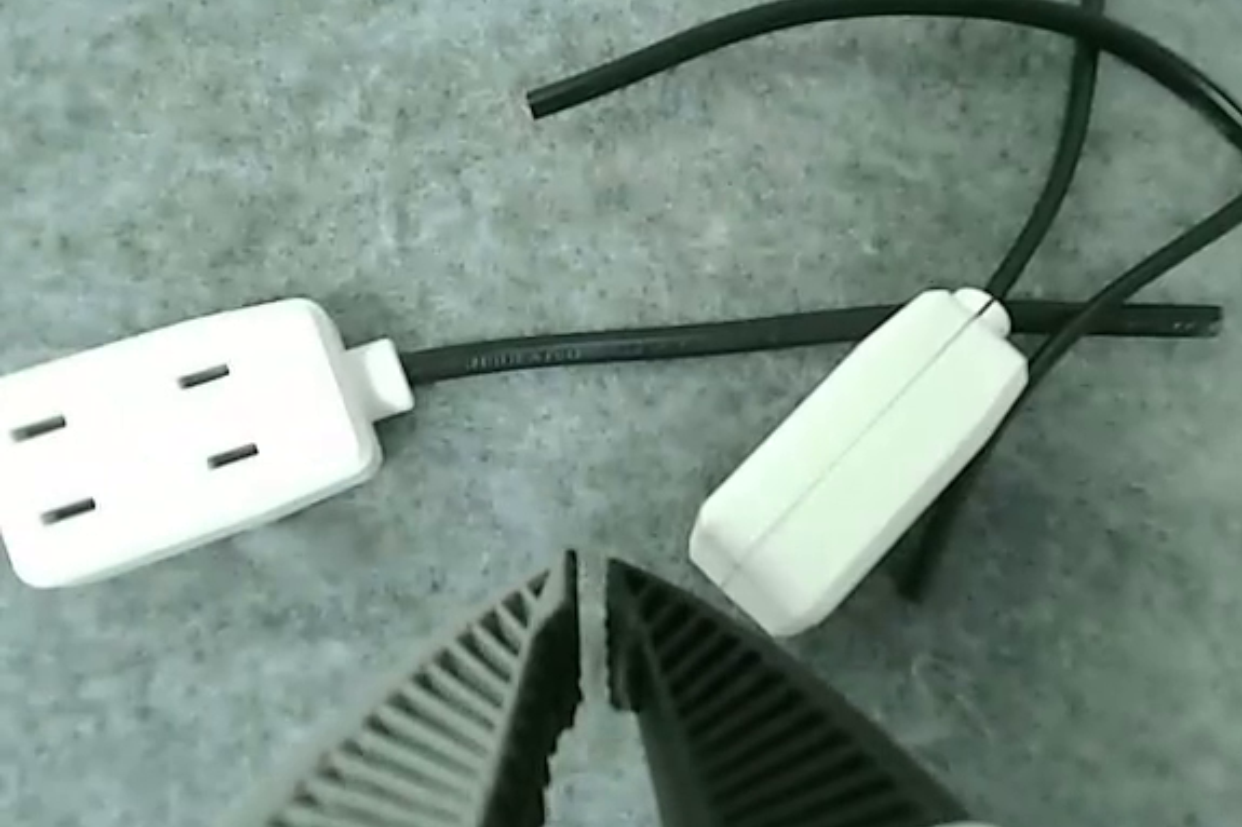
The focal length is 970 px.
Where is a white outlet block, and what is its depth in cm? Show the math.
Location: (173, 441)
Edge pixels: (164, 328), (228, 536)
Span in the image = sqrt((228 - 164)**2 + (536 - 328)**2) = 218 px
Actual span ~ 3.1 cm
Distance = focal length * actual span / span in the image = 970 * 3.1 / 218 = 13.8 cm
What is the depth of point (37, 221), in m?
0.161
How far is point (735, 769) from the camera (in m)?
0.090
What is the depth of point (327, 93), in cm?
16.4
